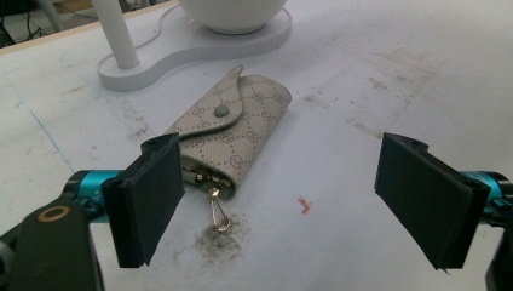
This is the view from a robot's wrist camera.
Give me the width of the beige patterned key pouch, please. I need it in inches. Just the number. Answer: 2
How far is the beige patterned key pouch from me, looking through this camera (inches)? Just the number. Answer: 7
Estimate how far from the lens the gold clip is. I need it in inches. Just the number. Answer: 6
